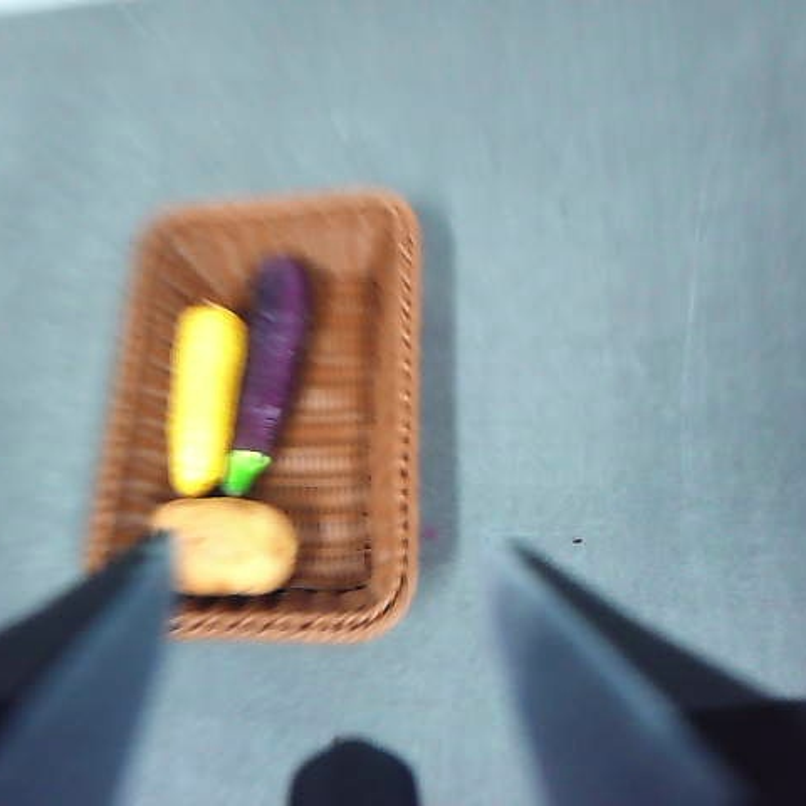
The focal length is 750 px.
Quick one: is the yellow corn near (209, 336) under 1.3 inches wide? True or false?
False

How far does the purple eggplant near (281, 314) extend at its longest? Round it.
6 inches

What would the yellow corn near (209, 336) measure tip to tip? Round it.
5 inches

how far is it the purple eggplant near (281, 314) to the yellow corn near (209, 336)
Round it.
2 inches

